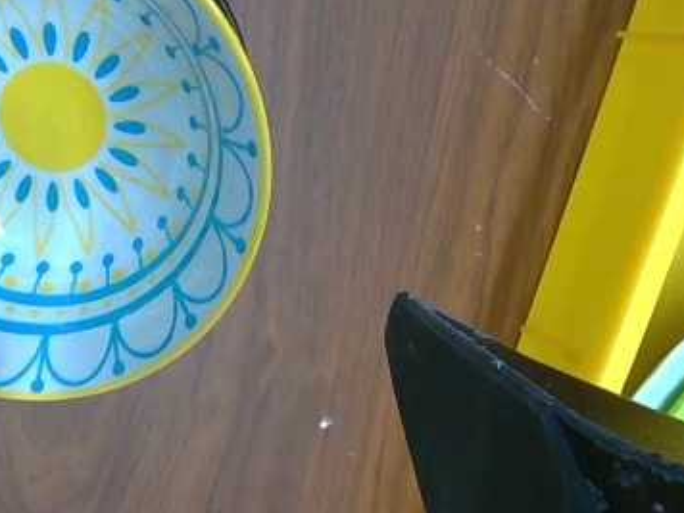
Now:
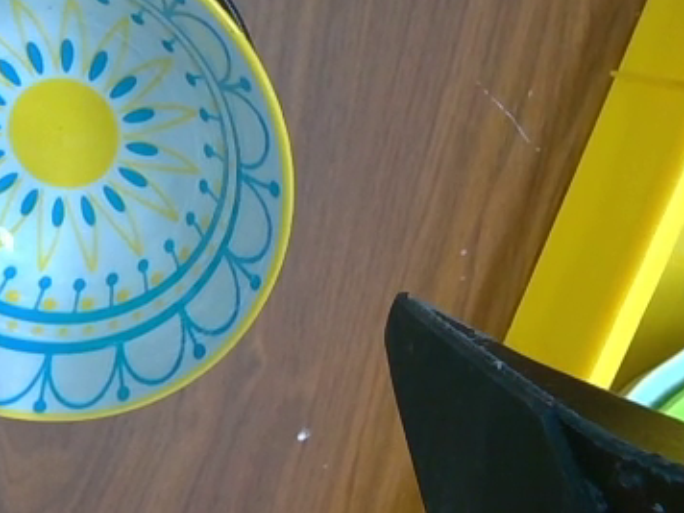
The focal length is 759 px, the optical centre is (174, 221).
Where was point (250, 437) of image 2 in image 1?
[271, 426]
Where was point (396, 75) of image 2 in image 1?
[395, 50]
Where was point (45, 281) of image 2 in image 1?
[42, 266]
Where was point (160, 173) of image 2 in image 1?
[149, 151]
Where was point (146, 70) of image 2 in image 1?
[128, 47]
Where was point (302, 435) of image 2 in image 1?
[324, 422]
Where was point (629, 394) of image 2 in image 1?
[661, 365]
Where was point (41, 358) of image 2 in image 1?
[39, 339]
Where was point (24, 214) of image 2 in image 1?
[19, 200]
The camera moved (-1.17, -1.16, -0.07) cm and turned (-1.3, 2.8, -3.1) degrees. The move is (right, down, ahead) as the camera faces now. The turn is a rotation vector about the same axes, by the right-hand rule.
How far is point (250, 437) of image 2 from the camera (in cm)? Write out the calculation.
Match in image 1: (271, 426)
Lens distortion: small
Without the rotation = (271, 426) rotated by (1.3, -2.8, 3.1) degrees = (222, 411)
Disparity in x = 222 - 250 = -28 px
Pixels from centre = 222 - 174 = 48 px
Depth = (focal length * move right - pixels from centre * move ahead) / disparity = (759 * (-1.17) - 48 * (-0.07)) / (-28) = (-888.03 - (-3.36)) / (-28) = -884.67 / (-28) = 31.6 cm
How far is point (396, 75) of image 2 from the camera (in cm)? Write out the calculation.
Match in image 1: (395, 50)
Lens distortion: small
Without the rotation = (395, 50) rotated by (1.3, -2.8, 3.1) degrees = (366, 45)
Disparity in x = 366 - 396 = -30 px
Pixels from centre = 366 - 174 = 192 px
Depth = (focal length * move right - pixels from centre * move ahead) / disparity = (759 * (-1.17) - 192 * (-0.07)) / (-30) = (-888.03 - (-13.44)) / (-30) = -874.59 / (-30) = 29.2 cm
